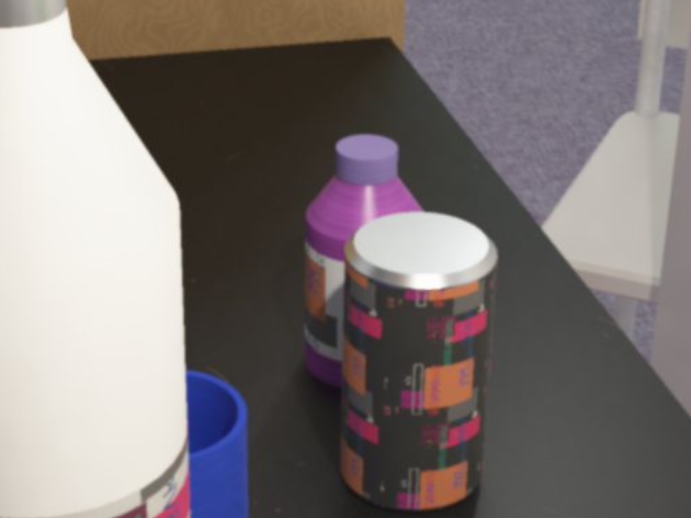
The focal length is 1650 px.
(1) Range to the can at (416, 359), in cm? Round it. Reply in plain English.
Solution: 70 cm or so.
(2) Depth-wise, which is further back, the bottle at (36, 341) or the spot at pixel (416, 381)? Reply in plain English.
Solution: The spot at pixel (416, 381) is more distant.
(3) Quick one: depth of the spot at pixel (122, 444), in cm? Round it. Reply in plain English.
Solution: Maybe 48 cm.
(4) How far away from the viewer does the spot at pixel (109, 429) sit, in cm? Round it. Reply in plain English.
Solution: Its depth is about 48 cm.
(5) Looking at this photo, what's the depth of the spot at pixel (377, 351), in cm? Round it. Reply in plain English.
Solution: Maybe 70 cm.
